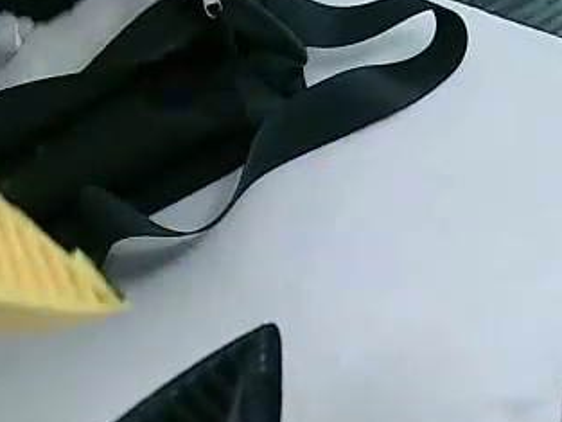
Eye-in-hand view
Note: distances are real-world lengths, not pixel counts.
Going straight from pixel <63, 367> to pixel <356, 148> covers 218 mm.
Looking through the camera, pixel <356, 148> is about 509 mm away.
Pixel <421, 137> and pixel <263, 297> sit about 157 mm from each other.
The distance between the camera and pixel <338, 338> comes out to 392 mm.
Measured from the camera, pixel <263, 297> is 424 mm away.
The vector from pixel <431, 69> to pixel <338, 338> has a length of 225 mm.
